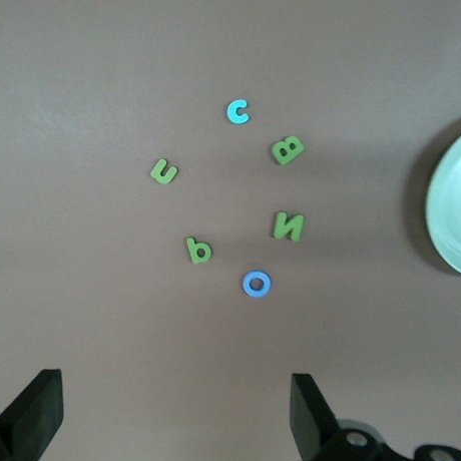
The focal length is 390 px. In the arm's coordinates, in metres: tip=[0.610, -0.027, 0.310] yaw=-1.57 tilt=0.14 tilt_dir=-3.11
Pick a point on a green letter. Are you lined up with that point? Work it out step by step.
Green letter: pixel (284, 225)
Spot straight below the gripper: (191, 239)
Error right in the image ≈ 0.109 m
Error up in the image ≈ 0.015 m
Image right, in the arm's axes = (cos(yaw), sin(yaw)) = (cos(-1.57), sin(-1.57)) = (0.001, -1.000)
Image up, in the arm's axes = (-sin(yaw), cos(yaw)) = (1.000, 0.001)
Move = error right × image right + error up × image up = 0.109 × (0.001, -1.000) + 0.015 × (1.000, 0.001) = (0.015, -0.109) m
Goal = tip + move = (0.610, -0.027) + (0.015, -0.109) = (0.625, -0.136) m
Length of the move = √(0.015² + (-0.109)²) = 0.110 m
Lined up (within 0.02 m)? 0.110 ≥ 0.02, so no
